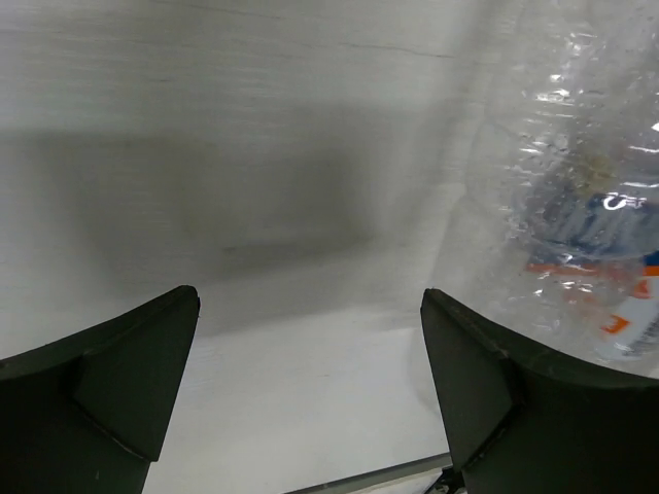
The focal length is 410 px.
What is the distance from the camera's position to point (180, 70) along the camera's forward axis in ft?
0.360

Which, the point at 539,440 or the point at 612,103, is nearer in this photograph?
the point at 539,440

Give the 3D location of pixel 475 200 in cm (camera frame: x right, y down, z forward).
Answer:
(6.8, -2.2, 17.7)

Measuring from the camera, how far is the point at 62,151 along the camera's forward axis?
0.115 m

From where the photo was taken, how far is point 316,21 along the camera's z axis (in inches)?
4.36

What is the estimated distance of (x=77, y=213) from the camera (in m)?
0.129

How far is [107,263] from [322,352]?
12.3 cm

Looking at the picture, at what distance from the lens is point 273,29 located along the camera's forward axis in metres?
0.109

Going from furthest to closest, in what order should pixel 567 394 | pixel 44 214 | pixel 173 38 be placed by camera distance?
1. pixel 44 214
2. pixel 173 38
3. pixel 567 394

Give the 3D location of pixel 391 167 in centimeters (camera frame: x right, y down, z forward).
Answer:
(2.6, -3.2, 15.2)

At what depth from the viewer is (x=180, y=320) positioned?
134mm

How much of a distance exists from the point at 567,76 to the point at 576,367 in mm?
119

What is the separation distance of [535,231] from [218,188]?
0.140m

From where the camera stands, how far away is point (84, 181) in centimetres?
12.3

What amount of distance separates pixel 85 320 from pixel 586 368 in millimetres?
167

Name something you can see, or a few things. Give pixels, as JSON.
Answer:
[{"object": "clear bottle", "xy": [577, 185]}]

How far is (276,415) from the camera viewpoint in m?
0.260

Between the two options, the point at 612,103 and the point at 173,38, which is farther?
the point at 612,103
